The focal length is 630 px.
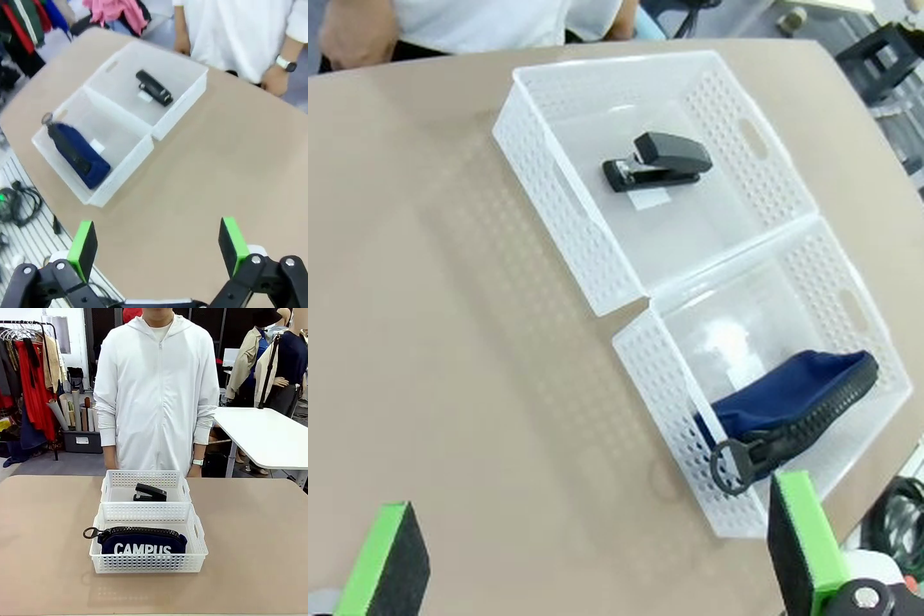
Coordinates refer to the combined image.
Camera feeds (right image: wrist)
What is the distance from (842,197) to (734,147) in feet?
0.828

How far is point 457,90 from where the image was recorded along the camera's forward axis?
54.3 cm

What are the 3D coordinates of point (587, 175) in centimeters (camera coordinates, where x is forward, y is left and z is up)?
(58.4, 2.5, 12.3)

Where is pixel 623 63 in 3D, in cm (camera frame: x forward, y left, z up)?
(57.8, -1.2, 23.3)

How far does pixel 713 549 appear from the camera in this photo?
50.9 cm

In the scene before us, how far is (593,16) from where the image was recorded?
75.1 cm

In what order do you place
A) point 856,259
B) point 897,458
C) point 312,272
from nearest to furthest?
point 312,272 < point 897,458 < point 856,259

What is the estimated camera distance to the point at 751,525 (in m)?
0.470

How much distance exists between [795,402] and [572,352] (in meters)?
0.207

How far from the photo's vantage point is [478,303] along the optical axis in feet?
1.554

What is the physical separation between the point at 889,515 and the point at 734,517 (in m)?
0.487

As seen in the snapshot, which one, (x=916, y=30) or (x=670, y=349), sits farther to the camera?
(x=916, y=30)

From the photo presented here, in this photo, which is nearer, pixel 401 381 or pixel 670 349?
pixel 401 381

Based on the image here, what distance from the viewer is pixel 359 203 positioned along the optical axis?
0.448 m

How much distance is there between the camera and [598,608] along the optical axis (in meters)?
0.432

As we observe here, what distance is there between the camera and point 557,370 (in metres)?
0.490

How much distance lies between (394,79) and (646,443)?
38.0cm
